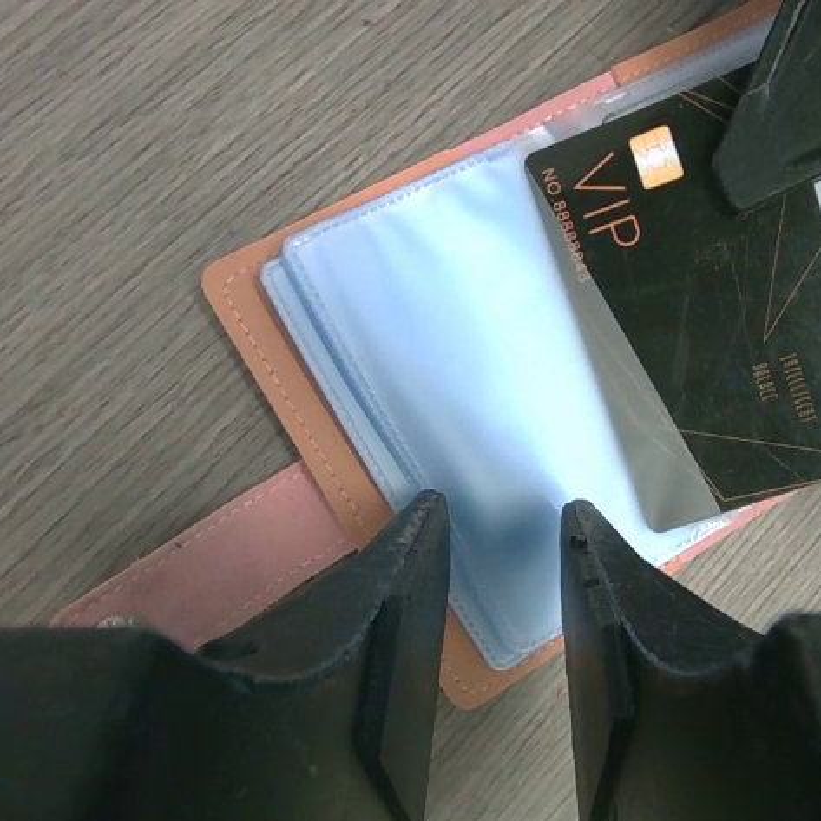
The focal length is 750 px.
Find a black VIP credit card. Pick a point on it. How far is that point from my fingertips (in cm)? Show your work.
Where the fingertips would meet: at (501, 511), depth ≈ 14.9 cm
Black VIP credit card: at (715, 278), depth ≈ 15.3 cm
Ahead = object depth − fingertip depth = 15.3 − 14.9 = 0.4 cm
Right of the fingertips ≈ 4.4 cm
Down from the fingertips ≈ -4.7 cm
Straight-line distance = √(ahead² + right² + down²) = √(0.4² + 4.4² + (-4.7)²) = 6.5 cm
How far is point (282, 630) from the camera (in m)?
0.080
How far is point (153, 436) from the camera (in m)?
0.146
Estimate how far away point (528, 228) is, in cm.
15.6
